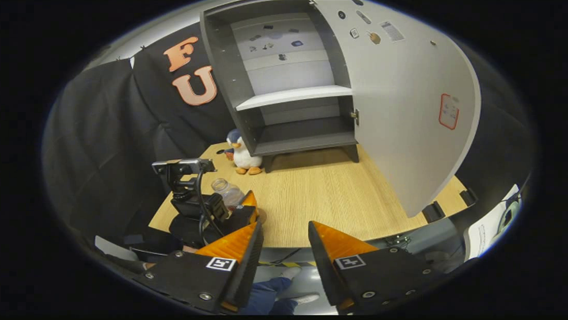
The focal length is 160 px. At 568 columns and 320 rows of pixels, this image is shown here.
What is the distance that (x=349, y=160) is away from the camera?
645mm

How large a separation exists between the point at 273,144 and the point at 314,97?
0.981ft

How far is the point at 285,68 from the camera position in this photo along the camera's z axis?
0.655 metres

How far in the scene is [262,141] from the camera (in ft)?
2.335

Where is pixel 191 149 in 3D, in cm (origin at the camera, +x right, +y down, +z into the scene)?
(-74.9, -10.5, 109.4)

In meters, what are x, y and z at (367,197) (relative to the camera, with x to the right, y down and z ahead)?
(0.281, 0.138, 0.455)

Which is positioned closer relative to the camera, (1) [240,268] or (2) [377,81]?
(1) [240,268]

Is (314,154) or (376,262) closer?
(376,262)

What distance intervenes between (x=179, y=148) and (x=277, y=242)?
111.7cm

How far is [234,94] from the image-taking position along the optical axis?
1.669 ft

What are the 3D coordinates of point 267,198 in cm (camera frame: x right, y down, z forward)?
(-6.0, 16.0, 55.3)

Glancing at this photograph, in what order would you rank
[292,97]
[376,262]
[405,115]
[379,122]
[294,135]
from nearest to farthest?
[376,262] < [405,115] < [379,122] < [292,97] < [294,135]

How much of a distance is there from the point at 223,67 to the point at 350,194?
0.671 m

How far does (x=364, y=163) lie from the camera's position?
0.604m

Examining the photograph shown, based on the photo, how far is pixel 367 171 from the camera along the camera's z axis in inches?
22.07

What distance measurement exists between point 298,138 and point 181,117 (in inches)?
34.60

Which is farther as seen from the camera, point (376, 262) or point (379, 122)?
point (379, 122)

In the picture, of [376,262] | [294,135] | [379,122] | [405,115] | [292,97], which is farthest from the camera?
[294,135]

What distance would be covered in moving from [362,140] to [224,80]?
529mm

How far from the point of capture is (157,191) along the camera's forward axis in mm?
1009

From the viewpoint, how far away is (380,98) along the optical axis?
286 millimetres

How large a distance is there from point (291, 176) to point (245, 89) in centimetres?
48.6

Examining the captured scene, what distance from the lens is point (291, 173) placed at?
2.136 ft
